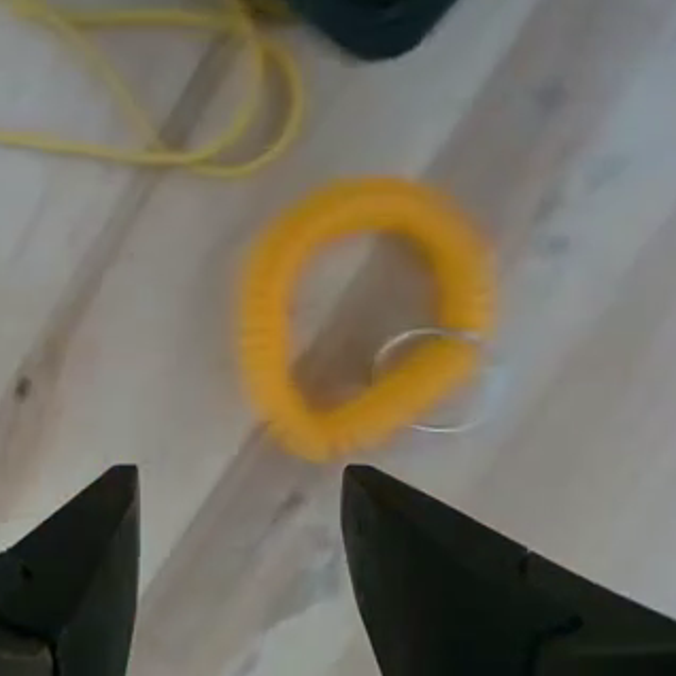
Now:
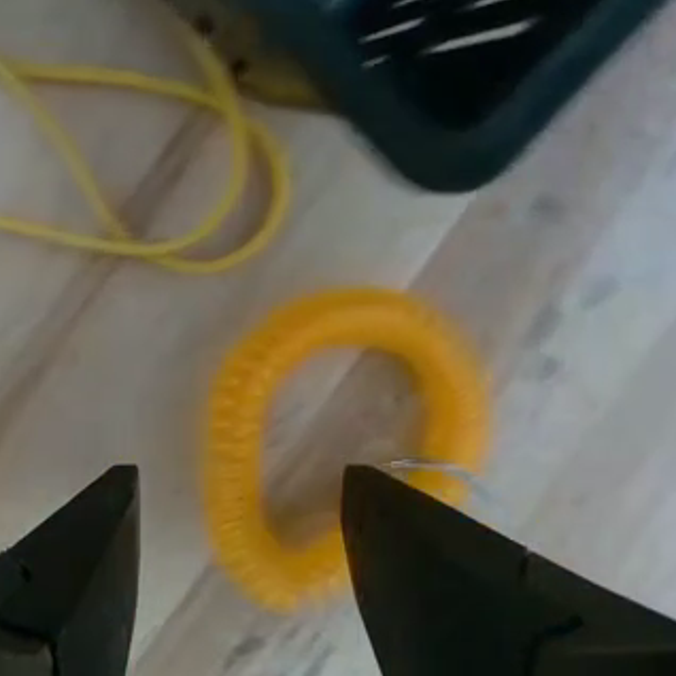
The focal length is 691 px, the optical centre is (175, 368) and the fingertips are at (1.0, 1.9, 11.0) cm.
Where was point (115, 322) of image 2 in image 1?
[163, 223]
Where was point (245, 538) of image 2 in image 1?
[281, 400]
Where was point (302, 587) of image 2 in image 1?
[335, 442]
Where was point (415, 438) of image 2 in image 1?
[434, 309]
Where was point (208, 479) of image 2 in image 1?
[246, 351]
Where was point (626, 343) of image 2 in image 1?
[631, 218]
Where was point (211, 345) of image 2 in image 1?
[244, 237]
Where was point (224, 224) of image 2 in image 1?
[249, 130]
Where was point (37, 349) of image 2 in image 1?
[99, 252]
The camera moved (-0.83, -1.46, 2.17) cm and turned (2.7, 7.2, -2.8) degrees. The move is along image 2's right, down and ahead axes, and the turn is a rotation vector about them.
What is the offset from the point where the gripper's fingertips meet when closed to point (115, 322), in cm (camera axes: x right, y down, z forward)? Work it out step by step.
In image 1: (163, 223)
Lens distortion: small
Without the rotation = (163, 223) rotated by (-2.7, -7.2, 2.8) degrees = (82, 253)
Disparity in y = 253 − 322 = -69 px
Pixels from centre = 253 − 368 = -115 px
Depth = (focal length × move down − pixels from centre × move ahead) ÷ disparity = (691 × (-1.46) − (-115) × 2.17) ÷ (-69) = (-1008.86 − (-249.55)) ÷ (-69) = -759.31 ÷ (-69) = 11.0 cm
Right of the camera = (x − centre x) × depth ÷ focal length = (115 − 175) × 11.0 ÷ 691 = -1.0 cm
Down from the camera = (y − centre y) × depth ÷ focal length = (322 − 368) × 11.0 ÷ 691 = -0.7 cm
From the fingertips = (right, down, depth) − fingertips = (-1.0, -0.7, 11.0) − (1.0, 1.9, 11.0) = (-2.0, -2.6, 0.0) cm
If I closed now, would that point be between the fingertips? no
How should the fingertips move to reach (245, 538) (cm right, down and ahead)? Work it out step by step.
In image 1: (281, 400)
Lens distortion: small
Without the rotation = (281, 400) rotated by (-2.7, -7.2, 2.8) degrees = (191, 435)
Disparity in y = 435 − 538 = -103 px
Pixels from centre = 435 − 368 = 67 px
Depth = (focal length × move down − pixels from centre × move ahead) ÷ disparity = (691 × (-1.46) − 67 × 2.17) ÷ (-103) = (-1008.86 − 145.39) ÷ (-103) = -1154.25 ÷ (-103) = 11.2 cm
Right of the camera = (x − centre x) × depth ÷ focal length = (245 − 175) × 11.2 ÷ 691 = 1.1 cm
Down from the camera = (y − centre y) × depth ÷ focal length = (538 − 368) × 11.2 ÷ 691 = 2.8 cm
From the fingertips = (right, down, depth) − fingertips = (1.1, 2.8, 11.2) − (1.0, 1.9, 11.0) = (0.1, 0.9, 0.2) cm
If I closed now, would that point be between the fingertips? yes
